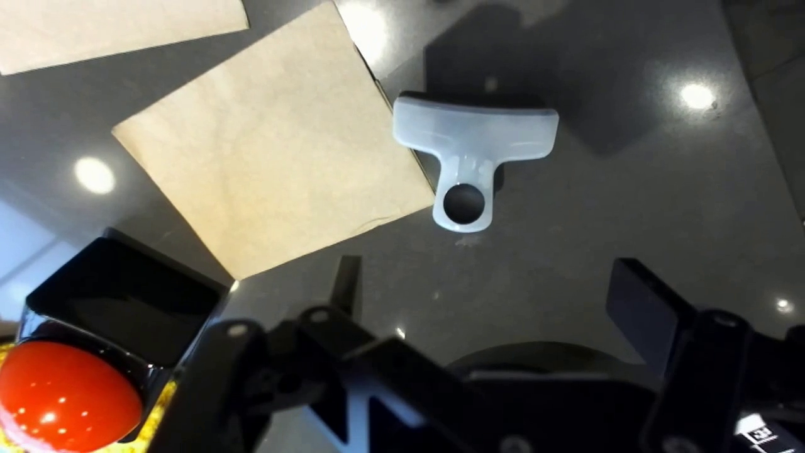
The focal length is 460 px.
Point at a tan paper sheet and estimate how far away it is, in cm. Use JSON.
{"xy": [264, 146], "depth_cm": 28.8}
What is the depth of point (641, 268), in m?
0.149
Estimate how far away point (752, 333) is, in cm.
11.4
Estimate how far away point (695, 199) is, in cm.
27.8
